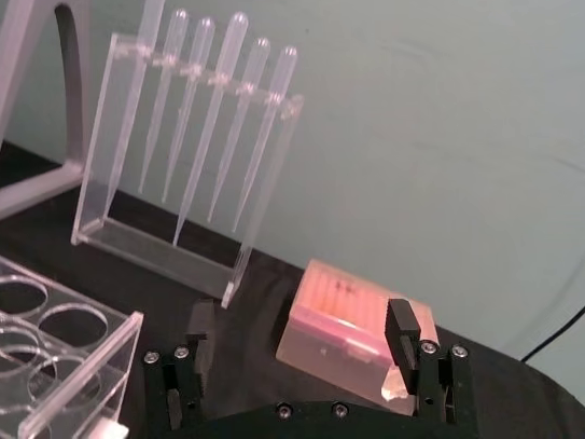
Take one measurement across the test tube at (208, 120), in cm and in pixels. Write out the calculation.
True size ≈ 21.5 cm
Edge pixels: (172, 243), (241, 13)
Size in the image = √((241 − 172)² + (243 − 13)²) = 240 px
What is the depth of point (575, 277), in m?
0.69
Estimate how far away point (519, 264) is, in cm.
70.7
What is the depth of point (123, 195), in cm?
48.1
